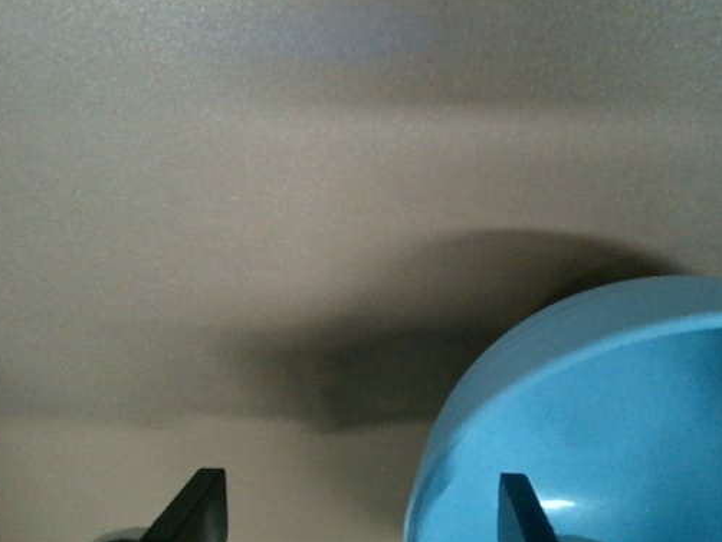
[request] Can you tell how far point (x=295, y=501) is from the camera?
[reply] About 21.1 cm.
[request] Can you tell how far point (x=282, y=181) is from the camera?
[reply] About 15.5 cm.
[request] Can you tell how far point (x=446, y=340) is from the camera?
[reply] About 17.2 cm.
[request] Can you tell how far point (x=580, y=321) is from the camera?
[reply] About 11.5 cm.
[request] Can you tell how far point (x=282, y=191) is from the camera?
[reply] About 15.6 cm.
